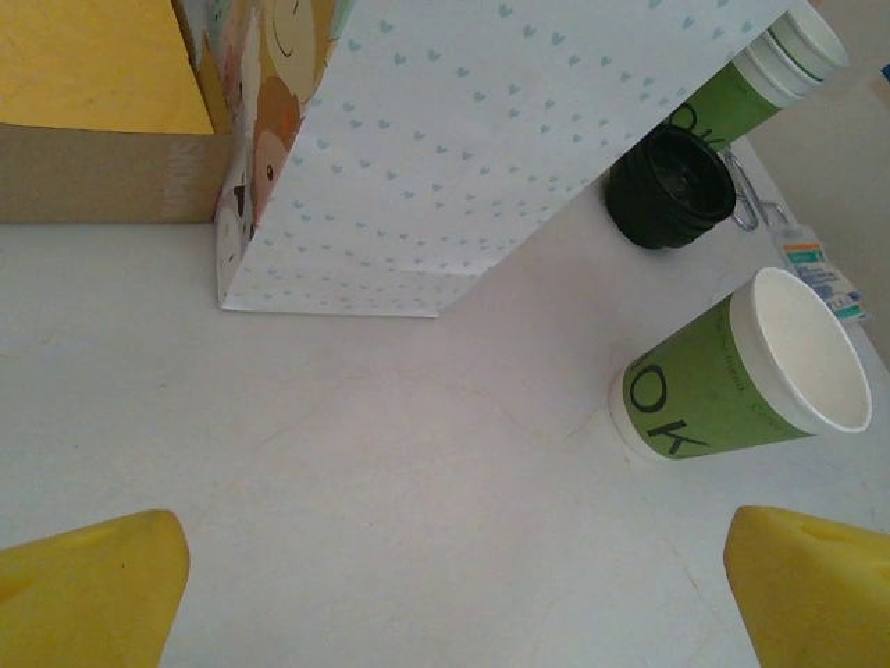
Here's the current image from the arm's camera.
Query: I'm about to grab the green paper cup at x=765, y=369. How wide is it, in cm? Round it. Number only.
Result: 8
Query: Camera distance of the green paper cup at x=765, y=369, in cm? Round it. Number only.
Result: 24
